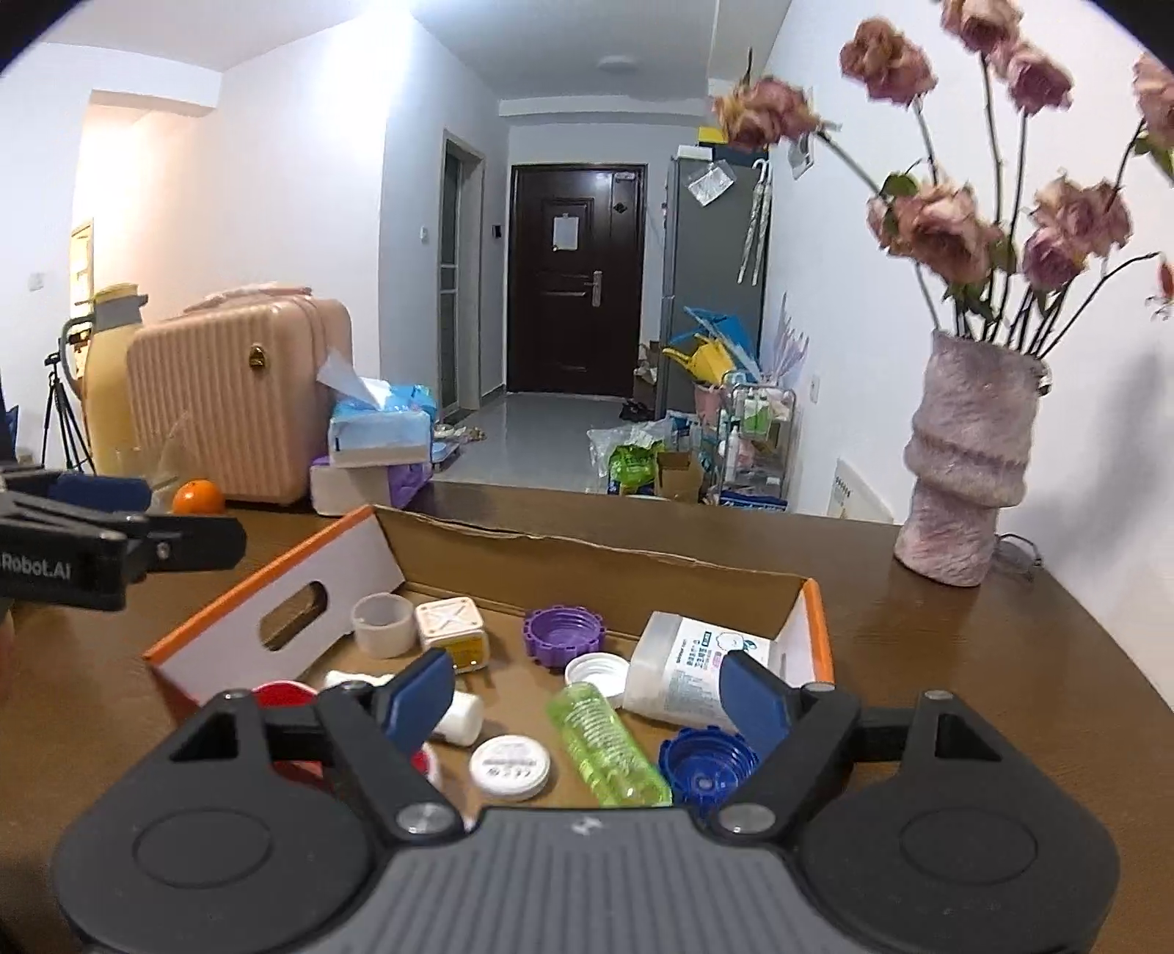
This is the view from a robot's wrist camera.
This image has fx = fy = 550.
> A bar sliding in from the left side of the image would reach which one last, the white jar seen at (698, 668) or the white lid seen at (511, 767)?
The white jar.
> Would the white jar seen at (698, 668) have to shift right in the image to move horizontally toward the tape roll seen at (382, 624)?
No.
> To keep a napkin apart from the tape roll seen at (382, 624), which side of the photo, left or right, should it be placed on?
Right.
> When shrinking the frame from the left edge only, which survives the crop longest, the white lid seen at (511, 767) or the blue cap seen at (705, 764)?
The blue cap.
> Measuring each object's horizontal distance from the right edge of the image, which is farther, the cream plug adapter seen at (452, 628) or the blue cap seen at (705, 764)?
The cream plug adapter.
